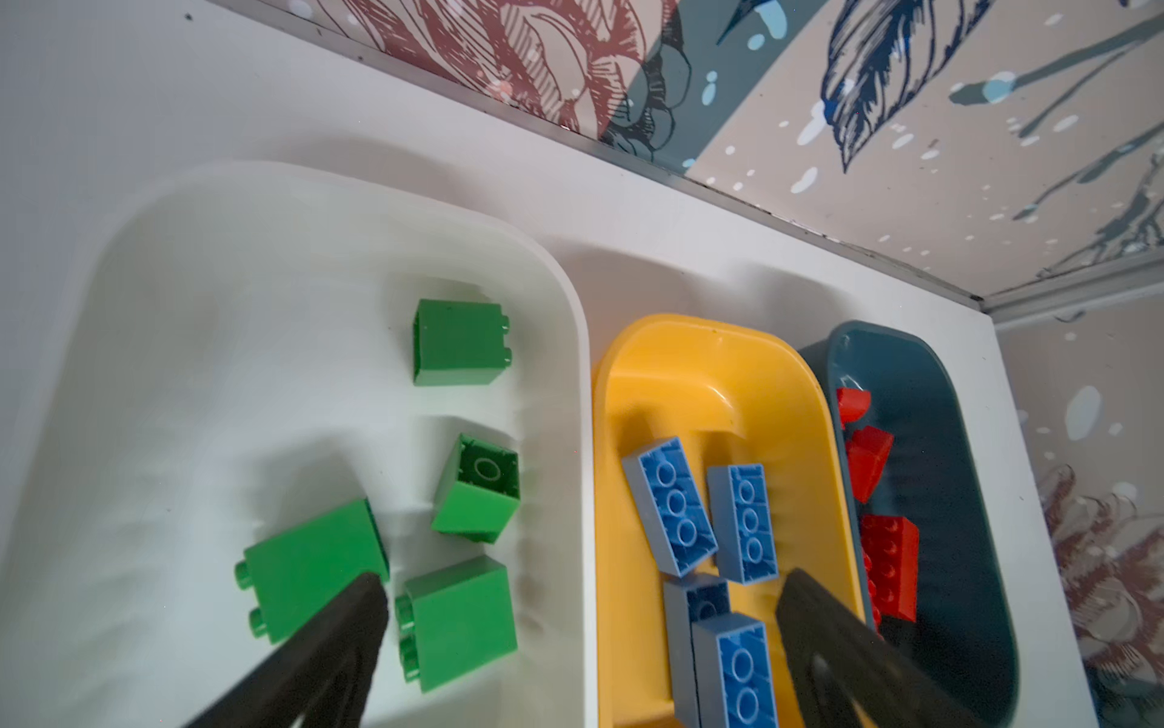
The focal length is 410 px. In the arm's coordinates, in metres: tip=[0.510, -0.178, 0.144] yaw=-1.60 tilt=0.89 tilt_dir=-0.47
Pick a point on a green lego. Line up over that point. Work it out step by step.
Green lego: at (301, 567)
Going straight down, the gripper lands at: (457, 544)
Error right in the picture ≈ -0.061 m
Error up in the picture ≈ -0.002 m
Picture right, in the arm's axes = (cos(yaw), sin(yaw)) = (cos(-1.60), sin(-1.60)) = (-0.029, -1.000)
Picture up, in the arm's axes = (-sin(yaw), cos(yaw)) = (1.000, -0.029)
Move = error right * picture right + error up * picture up = -0.061 * (-0.029, -1.000) + (-0.002) * (1.000, -0.029) = (0.000, 0.061) m
New position = tip + move = (0.510, -0.178) + (0.000, 0.061) = (0.510, -0.117) m
Length of the move = sqrt(0.000^2 + 0.061^2) = 0.061 m
Lined up to begin with (within 0.02 m)? 0.061 >= 0.02, so no
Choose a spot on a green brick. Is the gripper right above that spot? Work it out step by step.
Green brick: at (458, 329)
Going straight down, the gripper lands at: (457, 544)
Error right in the picture ≈ -0.015 m
Error up in the picture ≈ 0.090 m
Picture right, in the arm's axes = (cos(yaw), sin(yaw)) = (cos(-1.60), sin(-1.60)) = (-0.029, -1.000)
Picture up, in the arm's axes = (-sin(yaw), cos(yaw)) = (1.000, -0.029)
Move = error right * picture right + error up * picture up = -0.015 * (-0.029, -1.000) + 0.090 * (1.000, -0.029) = (0.090, 0.012) m
New position = tip + move = (0.510, -0.178) + (0.090, 0.012) = (0.600, -0.166) m
Length of the move = sqrt(0.090^2 + 0.012^2) = 0.091 m
Lined up (within 0.02 m)? 0.091 >= 0.02, so no
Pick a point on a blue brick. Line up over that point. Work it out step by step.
Blue brick: at (668, 502)
Going straight down, the gripper lands at: (457, 544)
Error right in the picture ≈ 0.118 m
Error up in the picture ≈ 0.017 m
Picture right, in the arm's axes = (cos(yaw), sin(yaw)) = (cos(-1.60), sin(-1.60)) = (-0.029, -1.000)
Picture up, in the arm's axes = (-sin(yaw), cos(yaw)) = (1.000, -0.029)
Move = error right * picture right + error up * picture up = 0.118 * (-0.029, -1.000) + 0.017 * (1.000, -0.029) = (0.014, -0.118) m
New position = tip + move = (0.510, -0.178) + (0.014, -0.118) = (0.524, -0.296) m
Length of the move = sqrt(0.014^2 + (-0.118)^2) = 0.119 m
Lined up to begin with (within 0.02 m)? 0.119 >= 0.02, so no
